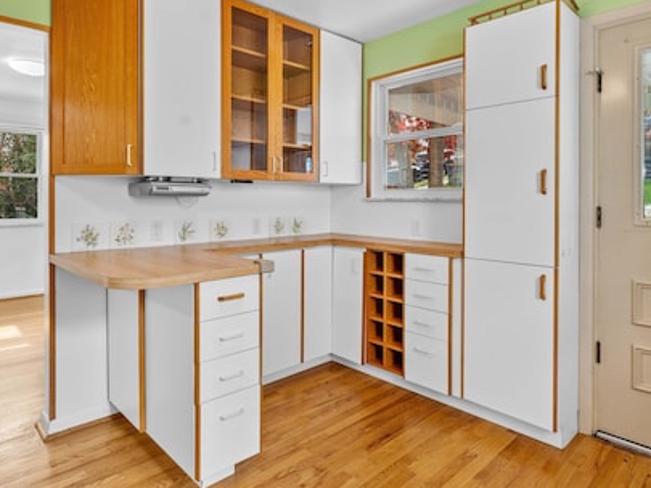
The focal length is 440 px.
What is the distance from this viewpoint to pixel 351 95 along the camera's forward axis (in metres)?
3.27

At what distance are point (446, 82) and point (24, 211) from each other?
16.5ft

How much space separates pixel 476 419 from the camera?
2555 mm

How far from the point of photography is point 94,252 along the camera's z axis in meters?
2.29

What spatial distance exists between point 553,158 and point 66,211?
8.04 feet

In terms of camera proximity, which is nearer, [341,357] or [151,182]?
[151,182]

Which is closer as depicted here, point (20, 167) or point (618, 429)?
point (618, 429)

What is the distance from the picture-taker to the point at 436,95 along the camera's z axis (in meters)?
3.03

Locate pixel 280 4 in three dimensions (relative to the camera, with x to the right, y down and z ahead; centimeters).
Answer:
(-28, -149, 260)

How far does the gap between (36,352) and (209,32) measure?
9.12 feet

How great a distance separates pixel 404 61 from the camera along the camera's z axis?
3078mm

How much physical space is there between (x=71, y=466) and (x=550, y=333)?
2283 millimetres

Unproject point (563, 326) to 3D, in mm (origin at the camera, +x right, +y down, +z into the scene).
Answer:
(1140, 387, 2248)

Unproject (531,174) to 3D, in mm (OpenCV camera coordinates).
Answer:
(1006, -354, 2213)

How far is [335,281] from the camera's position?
3105 mm

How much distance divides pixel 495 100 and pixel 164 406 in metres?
2.19

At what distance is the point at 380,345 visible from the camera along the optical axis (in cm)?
303

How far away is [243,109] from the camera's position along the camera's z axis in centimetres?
264

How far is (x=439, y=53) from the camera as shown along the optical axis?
9.42ft

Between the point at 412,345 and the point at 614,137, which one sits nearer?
the point at 614,137

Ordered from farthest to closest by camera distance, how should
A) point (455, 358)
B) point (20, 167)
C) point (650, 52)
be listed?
1. point (20, 167)
2. point (455, 358)
3. point (650, 52)

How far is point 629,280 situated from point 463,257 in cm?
76

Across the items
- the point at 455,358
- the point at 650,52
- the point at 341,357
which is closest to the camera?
the point at 650,52
